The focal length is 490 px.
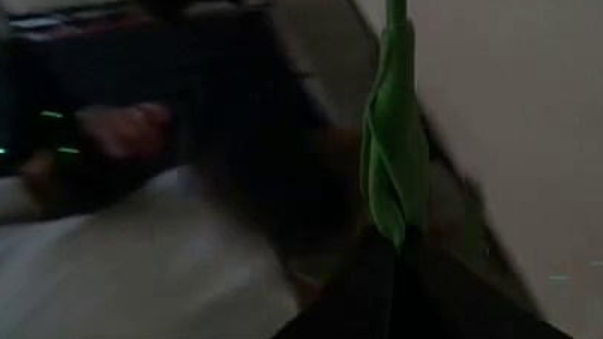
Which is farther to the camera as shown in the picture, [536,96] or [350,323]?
[536,96]

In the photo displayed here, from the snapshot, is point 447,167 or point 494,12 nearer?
point 494,12

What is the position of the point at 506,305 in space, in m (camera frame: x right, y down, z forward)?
(0.029, 0.019, 0.067)

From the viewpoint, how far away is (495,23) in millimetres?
359

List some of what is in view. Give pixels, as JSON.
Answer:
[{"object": "thin green stem", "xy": [393, 174]}]

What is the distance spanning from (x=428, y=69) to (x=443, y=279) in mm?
397

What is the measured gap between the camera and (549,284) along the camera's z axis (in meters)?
0.38

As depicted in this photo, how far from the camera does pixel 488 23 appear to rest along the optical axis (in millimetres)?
366

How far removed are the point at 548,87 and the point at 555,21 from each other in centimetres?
4.6

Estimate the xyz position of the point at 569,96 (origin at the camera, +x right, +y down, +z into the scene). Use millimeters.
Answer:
(184, -50, 317)

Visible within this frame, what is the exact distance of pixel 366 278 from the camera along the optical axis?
0.08m

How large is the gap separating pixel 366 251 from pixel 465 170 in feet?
1.23

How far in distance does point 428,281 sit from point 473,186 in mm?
383

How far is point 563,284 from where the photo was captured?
1.204ft

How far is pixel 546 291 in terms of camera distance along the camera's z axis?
386mm

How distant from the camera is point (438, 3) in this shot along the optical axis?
410mm

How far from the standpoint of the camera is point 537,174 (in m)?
0.36

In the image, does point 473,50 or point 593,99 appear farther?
point 473,50
